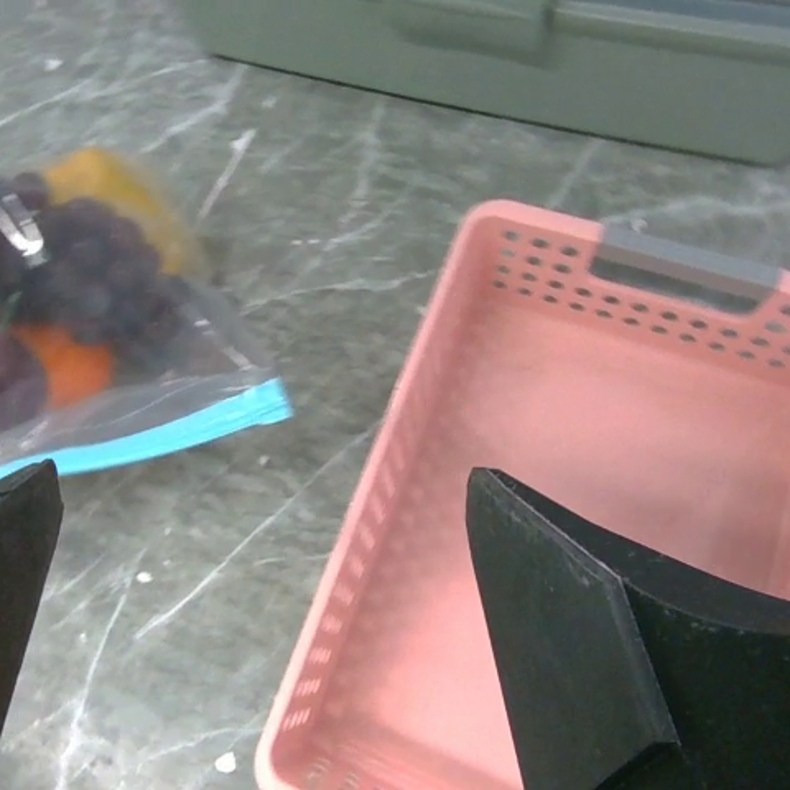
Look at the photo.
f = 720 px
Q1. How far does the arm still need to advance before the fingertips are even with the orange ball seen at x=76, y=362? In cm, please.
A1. ~16.9 cm

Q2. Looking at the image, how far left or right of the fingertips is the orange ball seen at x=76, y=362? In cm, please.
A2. 10.7 cm left

